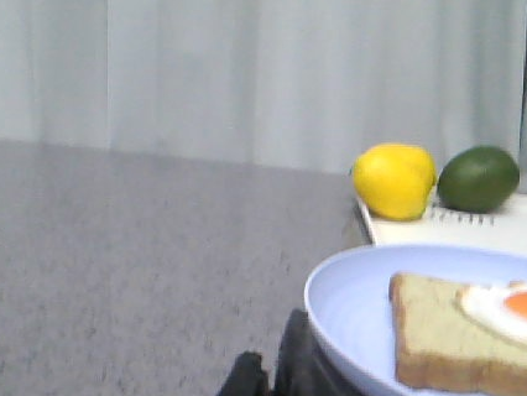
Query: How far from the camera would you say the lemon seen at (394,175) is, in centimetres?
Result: 57.2 cm
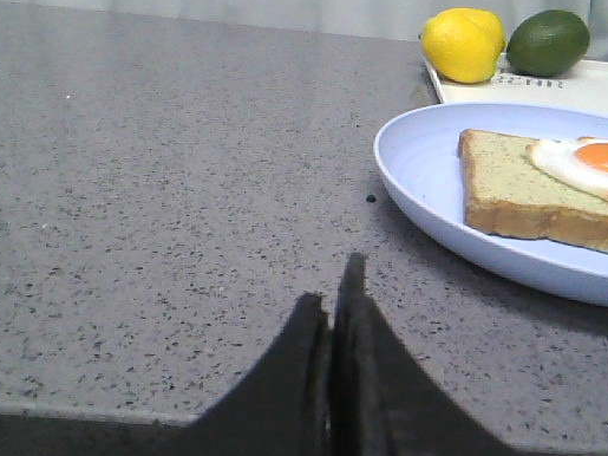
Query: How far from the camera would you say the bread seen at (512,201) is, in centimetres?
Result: 29.0 cm
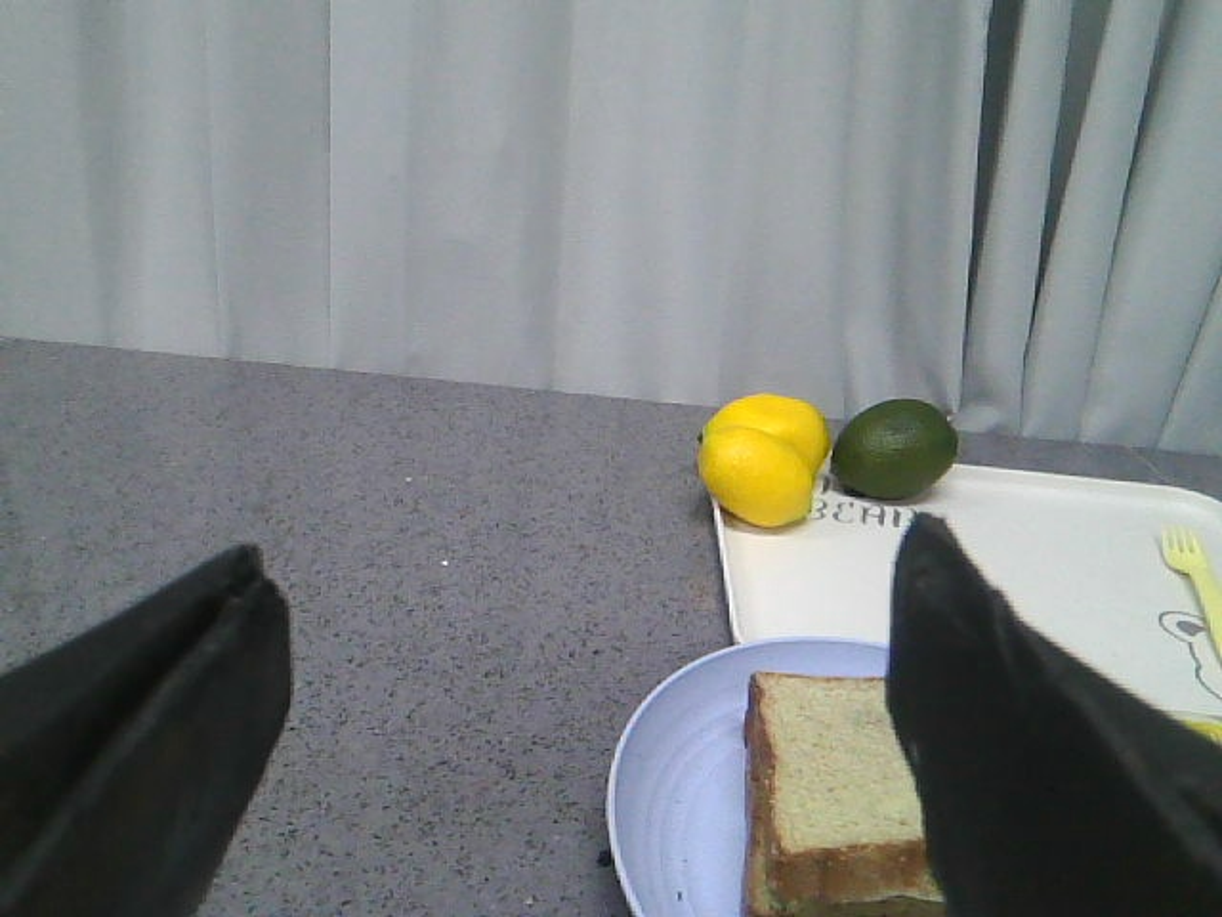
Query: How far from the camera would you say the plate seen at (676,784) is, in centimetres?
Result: 38.6 cm
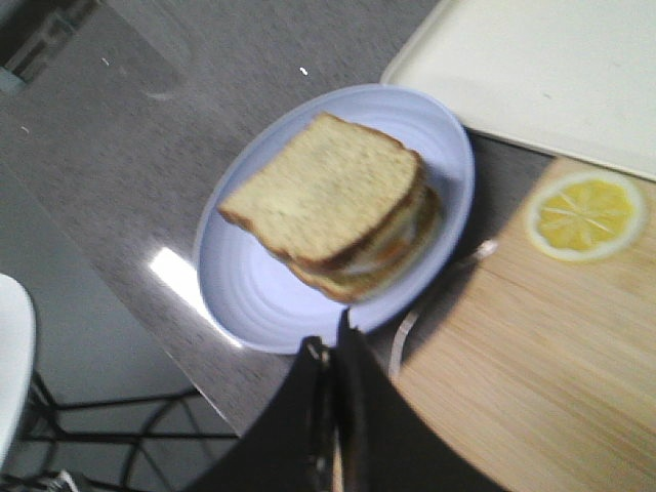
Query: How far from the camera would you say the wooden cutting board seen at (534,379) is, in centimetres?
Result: 25.6 cm
